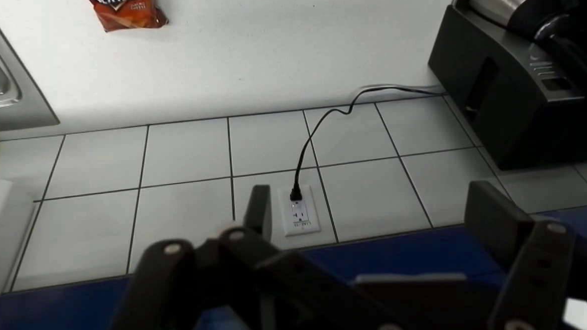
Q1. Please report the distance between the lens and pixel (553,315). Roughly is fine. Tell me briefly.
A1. The estimated depth of pixel (553,315) from the camera is 0.07 m.

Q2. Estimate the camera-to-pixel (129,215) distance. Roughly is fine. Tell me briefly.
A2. The range from the camera to pixel (129,215) is 0.78 m.

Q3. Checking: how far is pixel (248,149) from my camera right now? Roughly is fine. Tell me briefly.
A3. Pixel (248,149) appears at a camera distance of 0.90 m.

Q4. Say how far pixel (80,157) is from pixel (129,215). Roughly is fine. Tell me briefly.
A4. The real-world distance between pixel (80,157) and pixel (129,215) is approximately 0.23 m.

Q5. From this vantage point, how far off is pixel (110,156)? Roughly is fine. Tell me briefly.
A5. The distance from the camera to pixel (110,156) is 0.88 m.

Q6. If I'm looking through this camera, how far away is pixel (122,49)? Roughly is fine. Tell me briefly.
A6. Pixel (122,49) has a depth from the camera of 0.77 m.

